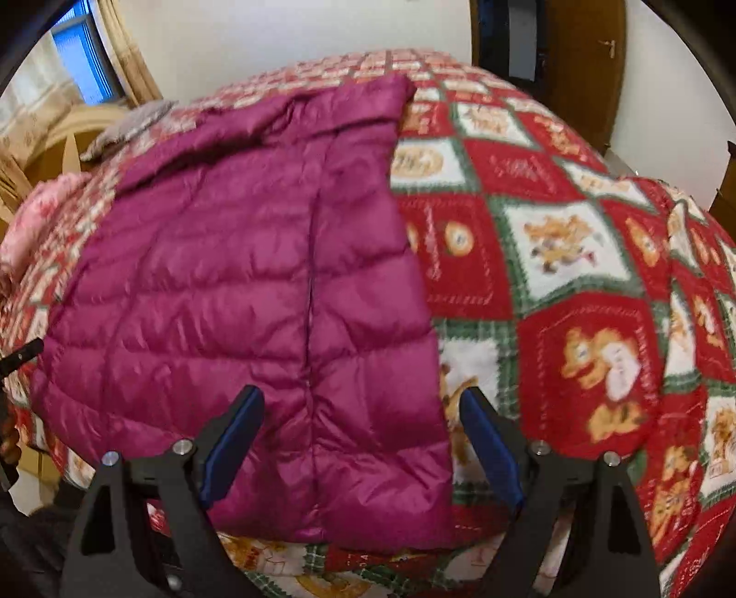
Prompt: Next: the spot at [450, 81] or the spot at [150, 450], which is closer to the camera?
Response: The closer one is the spot at [150, 450].

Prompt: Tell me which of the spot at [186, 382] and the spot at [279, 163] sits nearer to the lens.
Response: The nearer one is the spot at [186, 382].

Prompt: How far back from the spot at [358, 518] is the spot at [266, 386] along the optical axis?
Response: Around 27 millimetres deeper.

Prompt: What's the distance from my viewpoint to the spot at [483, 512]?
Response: Somewhere near 85 millimetres.

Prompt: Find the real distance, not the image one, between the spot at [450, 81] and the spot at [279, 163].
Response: Roughly 426 millimetres.

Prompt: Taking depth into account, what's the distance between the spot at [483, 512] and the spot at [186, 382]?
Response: Close to 143 millimetres.

